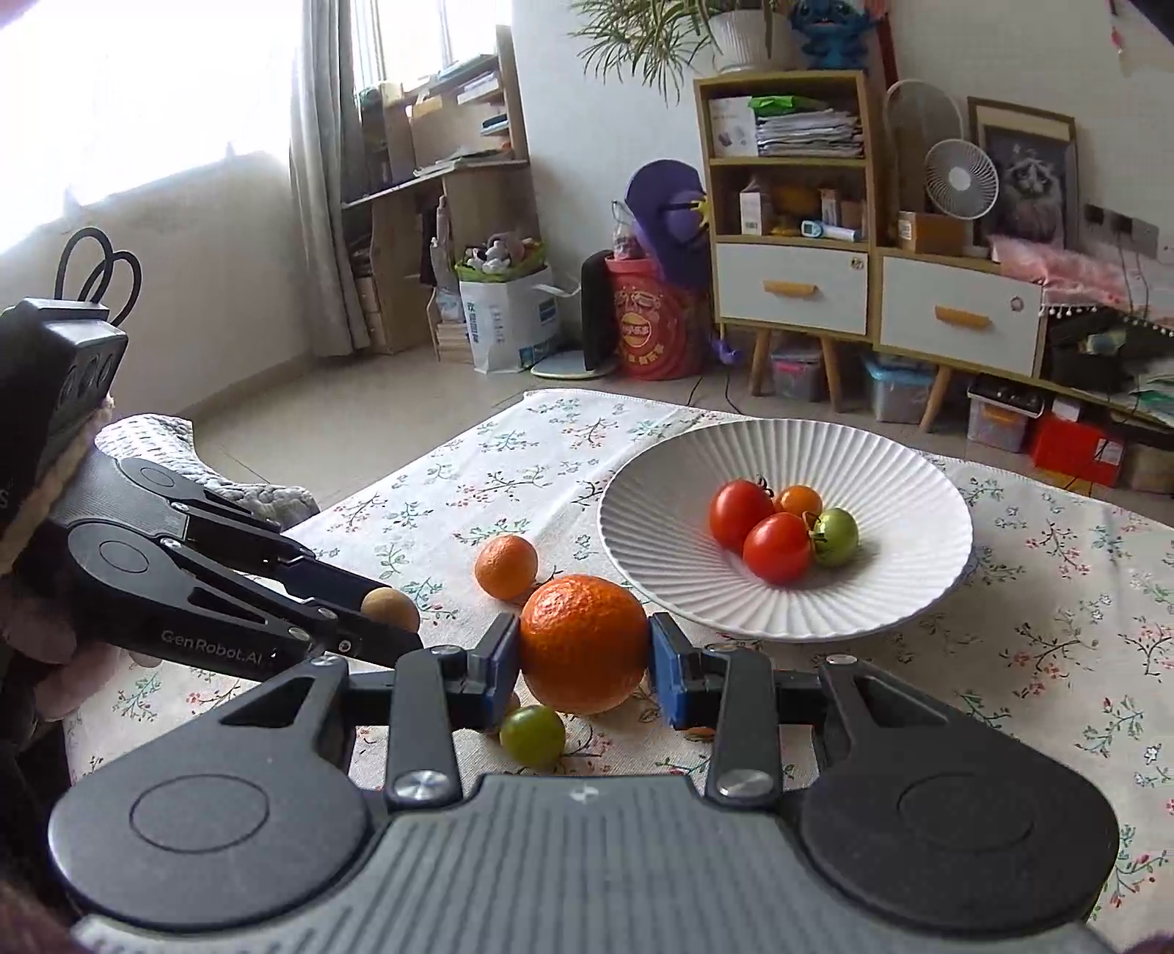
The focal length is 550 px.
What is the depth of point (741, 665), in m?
0.095
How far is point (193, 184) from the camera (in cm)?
152.6
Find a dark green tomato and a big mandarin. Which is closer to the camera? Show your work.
Dark green tomato: pixel (833, 534), depth ≈ 26.9 cm
Big mandarin: pixel (585, 630), depth ≈ 13.5 cm
Compare the depths: 13.5 < 26.9
Closer to the camera: big mandarin
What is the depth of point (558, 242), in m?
1.698
